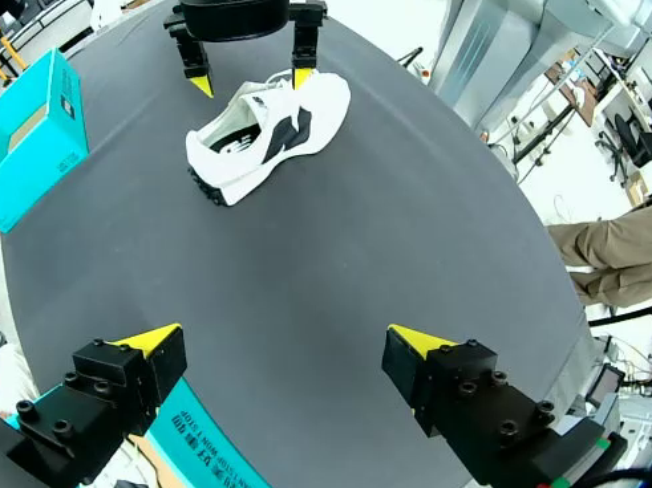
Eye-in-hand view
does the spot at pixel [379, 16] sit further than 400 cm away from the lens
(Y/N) N
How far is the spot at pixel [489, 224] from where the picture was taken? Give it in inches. approx. 16.7 in
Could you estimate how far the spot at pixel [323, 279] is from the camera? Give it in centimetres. approx. 37.2 cm
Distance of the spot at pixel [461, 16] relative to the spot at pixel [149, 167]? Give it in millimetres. approx. 889 mm
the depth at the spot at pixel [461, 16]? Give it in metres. approx. 0.535 m
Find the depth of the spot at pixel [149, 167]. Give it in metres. approx. 0.386 m
